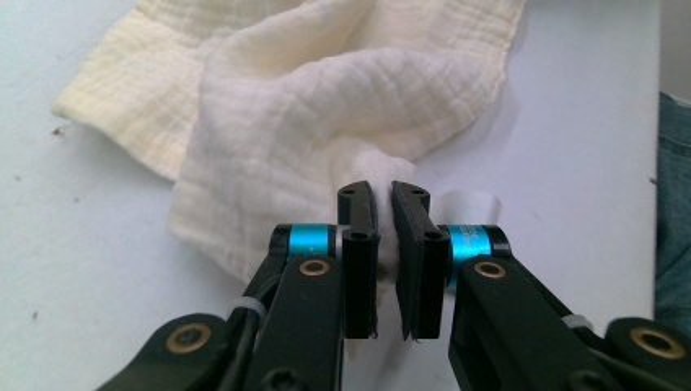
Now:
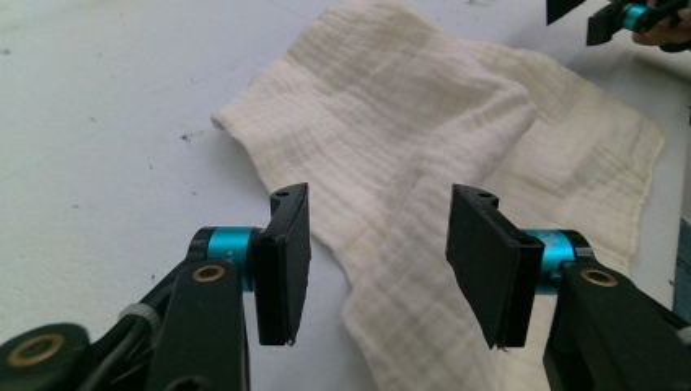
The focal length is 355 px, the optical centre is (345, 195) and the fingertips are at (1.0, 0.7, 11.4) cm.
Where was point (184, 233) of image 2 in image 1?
[73, 252]
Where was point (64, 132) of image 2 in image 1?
out of view
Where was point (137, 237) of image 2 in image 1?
[10, 270]
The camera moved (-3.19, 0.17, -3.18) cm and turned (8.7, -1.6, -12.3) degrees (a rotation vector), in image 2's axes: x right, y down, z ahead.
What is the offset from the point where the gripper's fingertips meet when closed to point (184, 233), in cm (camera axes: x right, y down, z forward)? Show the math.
In image 1: (73, 252)
Lens distortion: small
With the camera's turn undone = (73, 252) rotated by (-8.7, 1.6, 12.3) degrees = (71, 247)
Shift in x = 71 - 184 = -113 px
Pixels from centre = 71 - 345 = -274 px
Depth = (focal length * move right - pixels from centre * move ahead) / shift = (355 * (-3.19) - (-274) * (-3.18)) / (-113) = (-1132.45 - 871.32) / (-113) = -2003.77 / (-113) = 17.7 cm
Right of the camera = (x - centre x) * depth / focal length = (184 - 345) * 17.7 / 355 = -8.0 cm
Down from the camera = (y - centre y) * depth / focal length = (233 - 195) * 17.7 / 355 = 1.9 cm
From the fingertips = (right, down, depth) - fingertips = (-8.0, 1.9, 17.7) - (1.0, 0.7, 11.4) = (-9.0, 1.2, 6.3) cm
If I closed now, would that point be between the fingertips? no
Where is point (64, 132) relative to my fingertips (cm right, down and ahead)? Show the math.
In image 1: out of view, so can't triangulate
Depth by eye ~ 20.2 cm
Right of the camera ~ -16.2 cm
Down from the camera ~ -3.6 cm
From the fingertips = (right, down, depth) - fingertips = (-16.2, -3.6, 20.2) - (1.0, 0.7, 11.4) = (-17.2, -4.3, 8.8) cm
If I closed now, would that point be between the fingertips? no
